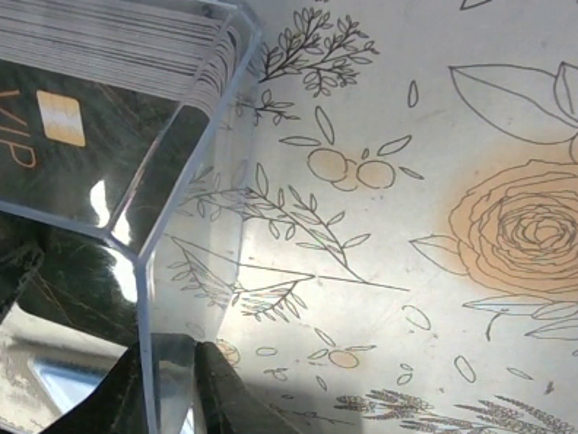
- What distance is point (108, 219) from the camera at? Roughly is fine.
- 12 centimetres.
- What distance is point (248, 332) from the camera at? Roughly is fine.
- 20 centimetres.
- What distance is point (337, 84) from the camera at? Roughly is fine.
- 13 centimetres.
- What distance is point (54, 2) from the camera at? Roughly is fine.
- 12 centimetres.
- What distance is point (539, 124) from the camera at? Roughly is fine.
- 13 centimetres.
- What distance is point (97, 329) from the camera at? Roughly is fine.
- 16 centimetres.
